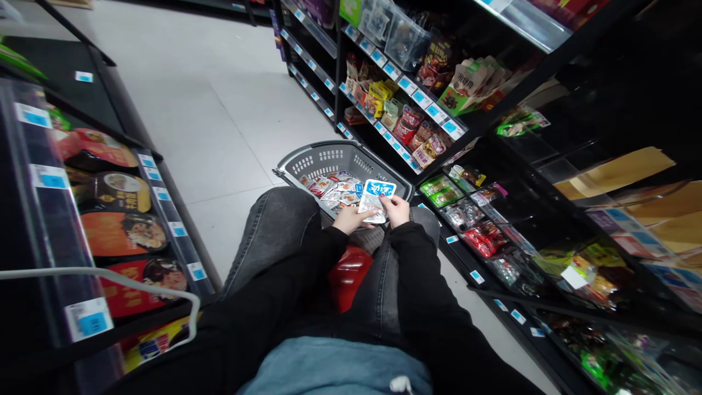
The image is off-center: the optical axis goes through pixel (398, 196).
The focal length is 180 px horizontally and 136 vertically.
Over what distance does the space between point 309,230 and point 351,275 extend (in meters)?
0.202

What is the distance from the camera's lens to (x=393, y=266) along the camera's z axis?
37.2 cm

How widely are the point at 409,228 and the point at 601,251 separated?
74.0 cm

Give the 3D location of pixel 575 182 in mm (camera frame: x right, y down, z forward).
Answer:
(472, -48, 469)

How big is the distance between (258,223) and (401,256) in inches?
11.18

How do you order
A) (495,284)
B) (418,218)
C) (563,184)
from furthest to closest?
(495,284), (563,184), (418,218)

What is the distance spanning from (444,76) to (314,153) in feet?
1.898

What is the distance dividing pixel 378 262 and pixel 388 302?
0.323 feet

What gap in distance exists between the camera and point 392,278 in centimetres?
35.6

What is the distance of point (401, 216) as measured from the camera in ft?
1.229

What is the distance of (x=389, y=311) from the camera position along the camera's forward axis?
0.321 m

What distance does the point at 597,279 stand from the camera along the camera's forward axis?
0.581 meters

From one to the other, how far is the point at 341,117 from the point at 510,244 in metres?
1.376

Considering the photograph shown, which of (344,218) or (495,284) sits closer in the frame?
(344,218)

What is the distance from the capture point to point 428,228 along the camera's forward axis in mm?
416

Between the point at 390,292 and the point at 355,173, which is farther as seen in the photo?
the point at 355,173

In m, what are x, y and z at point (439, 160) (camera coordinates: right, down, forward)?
(0.159, -0.178, 0.669)

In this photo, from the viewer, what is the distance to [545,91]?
515mm

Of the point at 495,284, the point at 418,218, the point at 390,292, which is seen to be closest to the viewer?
the point at 390,292

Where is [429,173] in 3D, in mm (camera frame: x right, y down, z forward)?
(136, -130, 767)

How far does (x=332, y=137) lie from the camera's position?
1.223 metres

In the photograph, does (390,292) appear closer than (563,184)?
Yes

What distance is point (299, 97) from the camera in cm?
124.4
